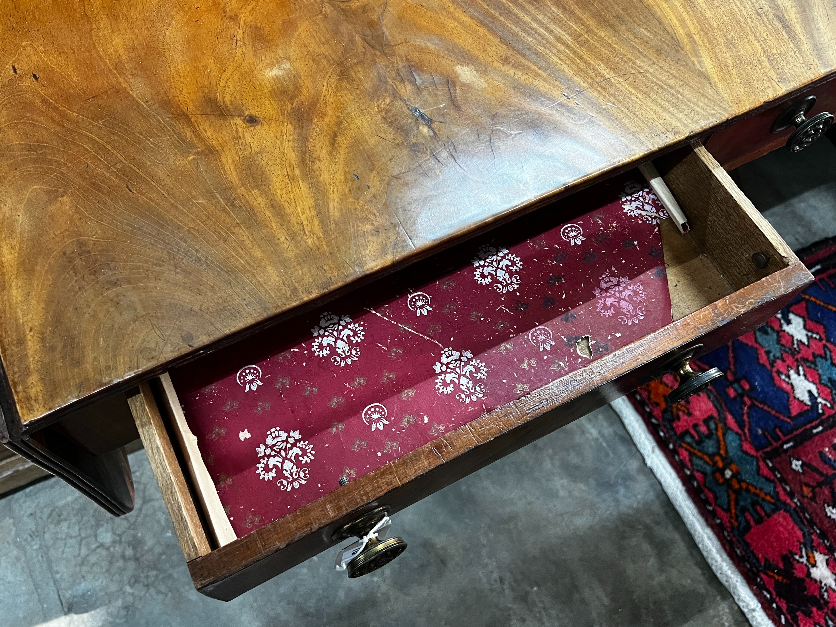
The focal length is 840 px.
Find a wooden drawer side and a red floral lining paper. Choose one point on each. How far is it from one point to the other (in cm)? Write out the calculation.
Wooden drawer side: pixel (168, 473), depth ≈ 55.2 cm
Red floral lining paper: pixel (423, 354), depth ≈ 64.8 cm
Offset in the image plane ≈ 18.4 cm
Depth offset = 64.8 - 55.2 = 9.6 cm
Total distance = √(offset in the image plane² + depth offset²) = √(18.4² + 9.6²) = 20.8 cm
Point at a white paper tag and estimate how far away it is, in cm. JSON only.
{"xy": [362, 543], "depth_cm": 58.7}
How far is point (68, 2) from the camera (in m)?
0.628
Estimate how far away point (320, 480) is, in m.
0.611
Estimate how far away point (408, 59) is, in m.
0.627
